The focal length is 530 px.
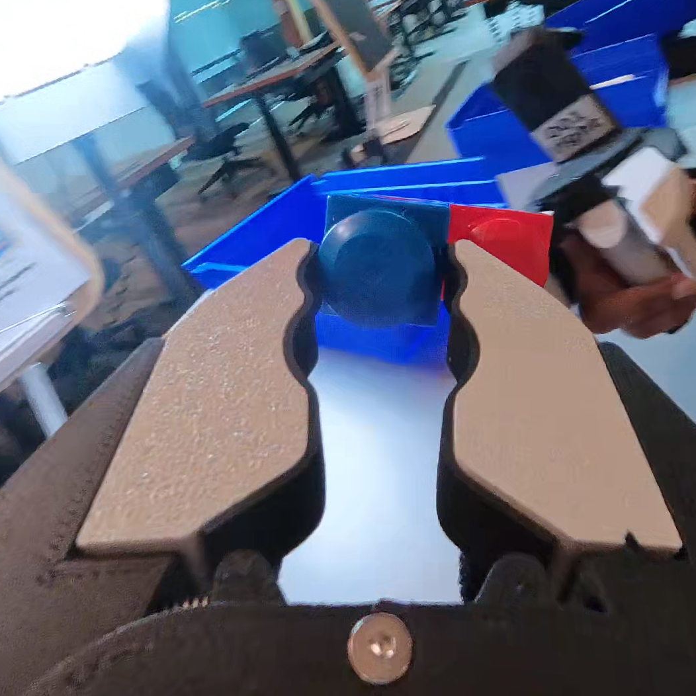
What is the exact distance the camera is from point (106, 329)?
8.354 feet

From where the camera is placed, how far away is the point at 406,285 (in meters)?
0.119

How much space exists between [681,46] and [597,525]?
1.112 meters

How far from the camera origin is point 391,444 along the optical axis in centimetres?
40.9

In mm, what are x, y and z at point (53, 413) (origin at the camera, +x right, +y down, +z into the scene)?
(-260, 53, 509)

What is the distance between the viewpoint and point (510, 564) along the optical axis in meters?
0.063

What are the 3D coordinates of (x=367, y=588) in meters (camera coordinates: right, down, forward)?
(0.014, 0.138, 0.332)

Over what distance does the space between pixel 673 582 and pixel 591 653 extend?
16 millimetres

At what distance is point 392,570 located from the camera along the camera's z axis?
13.13 inches

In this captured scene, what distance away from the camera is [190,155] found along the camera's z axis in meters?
4.073

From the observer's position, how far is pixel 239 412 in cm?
8.3

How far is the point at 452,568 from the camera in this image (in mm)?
318

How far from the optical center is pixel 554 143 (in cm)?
31.3

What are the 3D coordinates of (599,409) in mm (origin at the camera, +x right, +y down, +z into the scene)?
(39, 9, 80)
